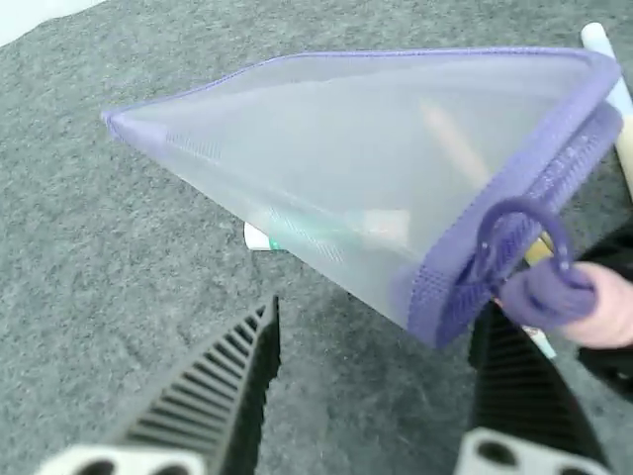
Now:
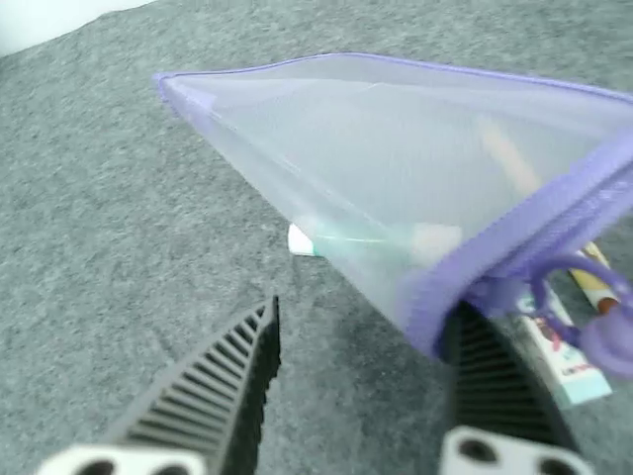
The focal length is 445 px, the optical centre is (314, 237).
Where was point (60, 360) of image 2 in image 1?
[27, 375]
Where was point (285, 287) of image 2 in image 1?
[245, 283]
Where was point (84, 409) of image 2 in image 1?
[55, 420]
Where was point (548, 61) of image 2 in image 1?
[484, 43]
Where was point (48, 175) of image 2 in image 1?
[1, 191]
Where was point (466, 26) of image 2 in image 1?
[404, 13]
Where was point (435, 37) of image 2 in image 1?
[376, 25]
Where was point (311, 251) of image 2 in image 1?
[268, 246]
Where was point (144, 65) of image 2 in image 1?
[89, 72]
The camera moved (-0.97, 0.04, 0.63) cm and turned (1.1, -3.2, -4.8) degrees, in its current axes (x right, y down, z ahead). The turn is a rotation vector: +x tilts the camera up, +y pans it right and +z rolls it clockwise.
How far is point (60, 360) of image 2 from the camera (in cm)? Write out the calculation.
Match in image 1: (27, 375)
Lens distortion: small
With the camera's turn undone = (27, 375) rotated by (-1.1, 3.2, 4.8) degrees = (49, 357)
Shift in x = 49 - 60 = -11 px
Pixels from centre = 49 - 314 = -265 px
Depth = (focal length * move right - pixels from centre * move ahead) / shift = (445 * (-0.97) - (-265) * 0.63) / (-11) = (-431.65 - (-166.95)) / (-11) = -264.7 / (-11) = 24.1 cm
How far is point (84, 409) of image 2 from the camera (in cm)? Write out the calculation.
Match in image 1: (55, 420)
Lens distortion: small
With the camera's turn undone = (55, 420) rotated by (-1.1, 3.2, 4.8) degrees = (71, 403)
Shift in x = 71 - 84 = -13 px
Pixels from centre = 71 - 314 = -243 px
Depth = (focal length * move right - pixels from centre * move ahead) / shift = (445 * (-0.97) - (-243) * 0.63) / (-13) = (-431.65 - (-153.09)) / (-13) = -278.56 / (-13) = 21.4 cm
